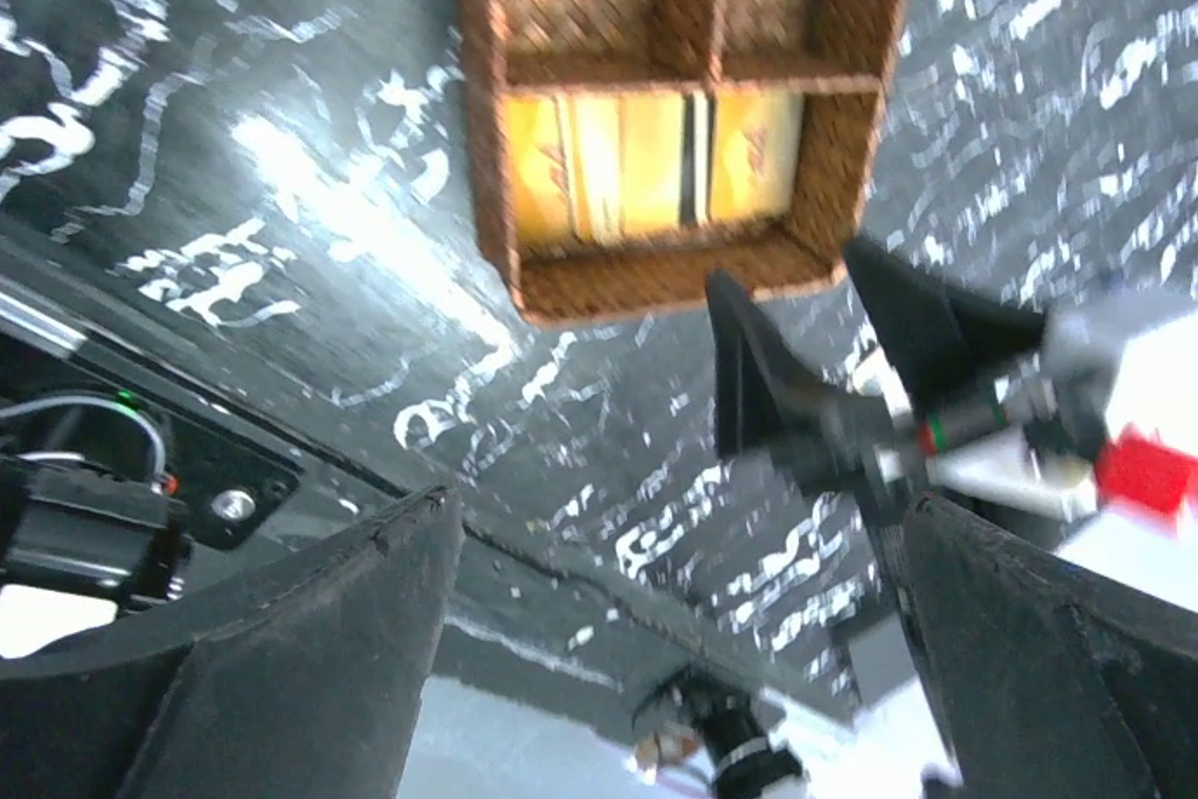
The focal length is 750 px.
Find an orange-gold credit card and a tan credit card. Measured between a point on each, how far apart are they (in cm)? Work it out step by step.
Orange-gold credit card: at (660, 219), depth ≈ 43.6 cm
Tan credit card: at (757, 115), depth ≈ 42.4 cm
Difference in the image plane ≈ 7.9 cm
Depth difference = 43.6 - 42.4 = 1.2 cm
Straight-line distance = √(difference in the image plane² + depth difference²) = √(7.9² + 1.2²) = 8.0 cm
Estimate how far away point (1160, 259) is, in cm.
67.0
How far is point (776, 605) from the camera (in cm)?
72.7
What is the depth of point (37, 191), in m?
0.318
